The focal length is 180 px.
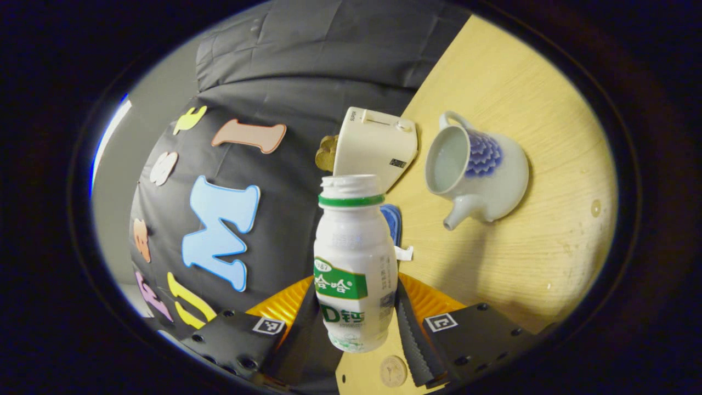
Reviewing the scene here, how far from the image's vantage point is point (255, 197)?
0.493m

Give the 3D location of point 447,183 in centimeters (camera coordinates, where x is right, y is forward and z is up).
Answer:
(8.2, 13.2, 1.6)

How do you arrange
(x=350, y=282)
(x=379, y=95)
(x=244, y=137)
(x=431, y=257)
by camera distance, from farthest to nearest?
(x=244, y=137) > (x=379, y=95) > (x=431, y=257) > (x=350, y=282)

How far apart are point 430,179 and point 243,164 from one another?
59.2 centimetres

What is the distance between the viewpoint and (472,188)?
9.9 centimetres

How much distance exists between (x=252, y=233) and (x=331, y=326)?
46.9cm

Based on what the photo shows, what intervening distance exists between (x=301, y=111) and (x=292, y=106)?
5.2 cm

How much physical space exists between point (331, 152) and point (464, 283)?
40.3cm

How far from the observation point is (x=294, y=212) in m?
0.503

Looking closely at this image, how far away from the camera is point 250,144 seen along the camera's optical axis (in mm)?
538

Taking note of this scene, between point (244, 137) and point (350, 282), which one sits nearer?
point (350, 282)

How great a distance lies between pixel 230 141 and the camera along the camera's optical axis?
53.2 cm

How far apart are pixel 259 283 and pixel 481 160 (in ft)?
1.965

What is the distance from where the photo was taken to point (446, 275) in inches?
6.57

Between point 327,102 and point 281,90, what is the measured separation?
0.743 feet

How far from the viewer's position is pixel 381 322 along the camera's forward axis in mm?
99

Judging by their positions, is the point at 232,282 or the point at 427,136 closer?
the point at 427,136

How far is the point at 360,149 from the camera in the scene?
0.335 m

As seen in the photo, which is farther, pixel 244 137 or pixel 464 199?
pixel 244 137

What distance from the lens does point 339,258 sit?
8.8cm

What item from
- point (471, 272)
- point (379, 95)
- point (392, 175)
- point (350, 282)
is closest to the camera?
point (350, 282)

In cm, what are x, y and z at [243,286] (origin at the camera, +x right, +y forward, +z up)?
(-34.2, 41.9, -31.0)

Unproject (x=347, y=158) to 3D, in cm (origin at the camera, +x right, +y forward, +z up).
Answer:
(-0.7, 37.4, 10.4)
